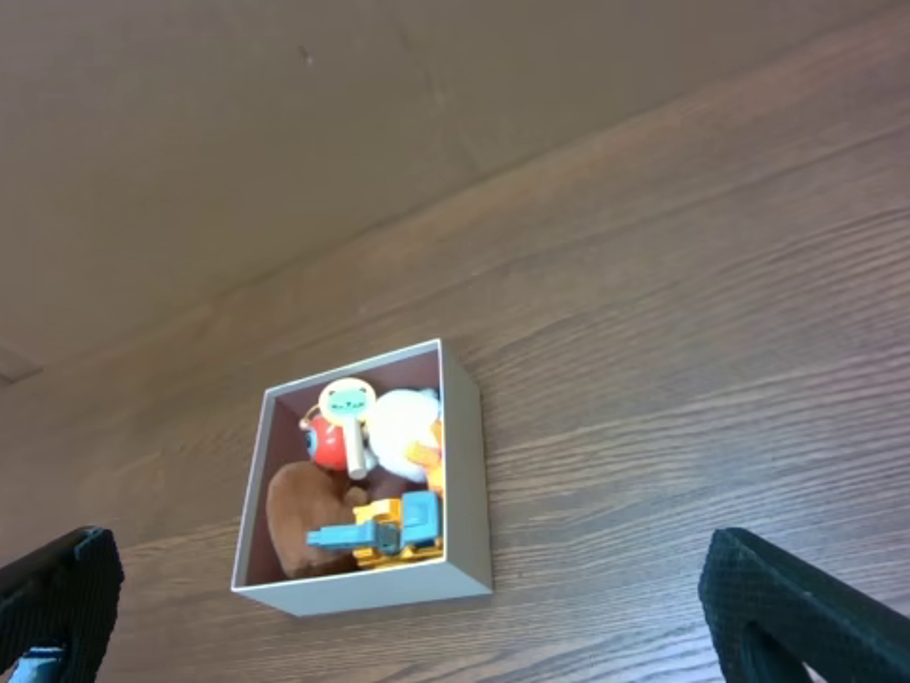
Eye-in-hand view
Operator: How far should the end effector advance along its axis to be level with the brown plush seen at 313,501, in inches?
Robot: 13.3 inches.
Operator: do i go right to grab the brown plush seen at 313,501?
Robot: No.
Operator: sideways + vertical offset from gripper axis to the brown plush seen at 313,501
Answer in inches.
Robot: 3.0 inches to the left and 10.5 inches down.
